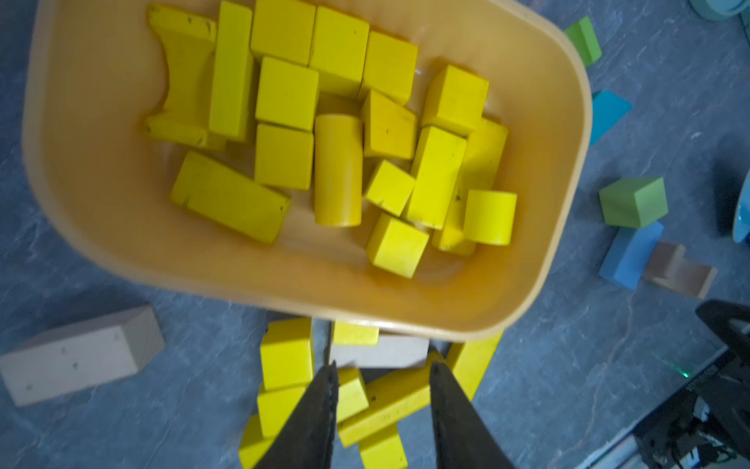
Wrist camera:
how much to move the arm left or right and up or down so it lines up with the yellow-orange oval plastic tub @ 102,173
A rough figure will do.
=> 126mm to the left; 56mm up
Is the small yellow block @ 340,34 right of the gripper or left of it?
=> Left
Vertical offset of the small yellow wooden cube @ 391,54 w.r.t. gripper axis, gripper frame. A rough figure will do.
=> 104mm up
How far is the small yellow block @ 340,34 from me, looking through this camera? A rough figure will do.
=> 142mm
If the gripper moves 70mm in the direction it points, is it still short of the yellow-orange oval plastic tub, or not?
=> No
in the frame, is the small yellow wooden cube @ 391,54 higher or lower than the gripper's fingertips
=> Higher
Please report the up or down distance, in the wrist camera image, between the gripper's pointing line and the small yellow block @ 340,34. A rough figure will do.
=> 112mm up
